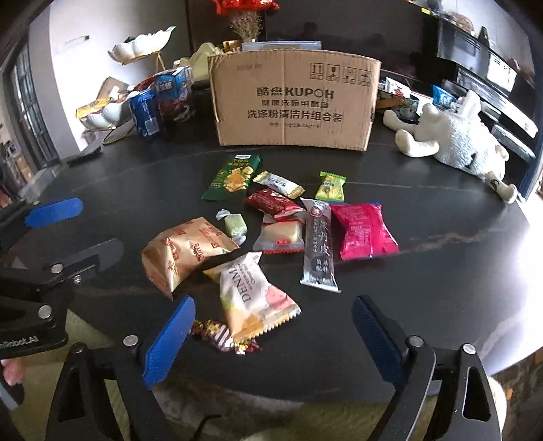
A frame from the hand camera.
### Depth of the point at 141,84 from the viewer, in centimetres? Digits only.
38.6

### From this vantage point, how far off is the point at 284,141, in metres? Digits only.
0.311

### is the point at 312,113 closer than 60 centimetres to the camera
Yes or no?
yes

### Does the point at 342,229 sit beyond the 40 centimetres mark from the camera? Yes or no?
no

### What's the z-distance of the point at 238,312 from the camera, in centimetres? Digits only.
13.8

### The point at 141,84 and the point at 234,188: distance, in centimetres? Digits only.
44.4

